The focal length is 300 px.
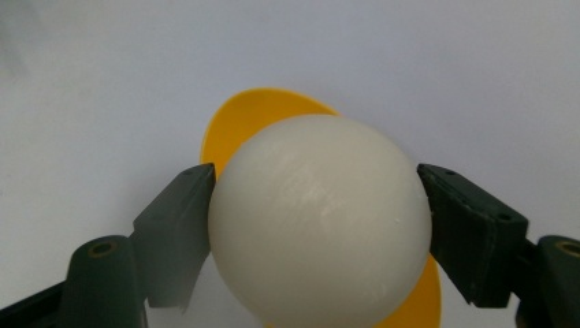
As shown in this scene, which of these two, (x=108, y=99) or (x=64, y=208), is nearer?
(x=64, y=208)

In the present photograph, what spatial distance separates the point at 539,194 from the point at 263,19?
0.684 ft

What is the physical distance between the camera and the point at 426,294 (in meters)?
0.10

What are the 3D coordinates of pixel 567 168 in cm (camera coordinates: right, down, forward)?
(15.2, 0.3, 16.1)

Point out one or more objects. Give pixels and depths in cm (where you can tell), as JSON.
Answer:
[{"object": "white egg", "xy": [319, 222], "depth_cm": 7.1}, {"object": "yellow egg cup", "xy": [256, 123]}]

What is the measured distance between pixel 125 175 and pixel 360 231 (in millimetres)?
174

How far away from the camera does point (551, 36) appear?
0.19m

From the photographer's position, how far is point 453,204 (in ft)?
0.25

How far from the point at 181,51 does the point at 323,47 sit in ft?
0.35

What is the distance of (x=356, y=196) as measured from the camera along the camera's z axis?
2.90 inches

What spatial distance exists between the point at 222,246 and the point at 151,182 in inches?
5.16

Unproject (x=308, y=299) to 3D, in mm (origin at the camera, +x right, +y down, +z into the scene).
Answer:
(5, 33, 71)

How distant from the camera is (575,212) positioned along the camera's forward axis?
0.505 feet

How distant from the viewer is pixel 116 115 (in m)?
0.21

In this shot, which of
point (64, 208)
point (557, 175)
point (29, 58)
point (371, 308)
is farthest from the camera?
point (29, 58)

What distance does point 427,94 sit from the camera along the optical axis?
0.610 ft

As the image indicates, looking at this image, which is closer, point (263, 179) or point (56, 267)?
point (263, 179)

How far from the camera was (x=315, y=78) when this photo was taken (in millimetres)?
200
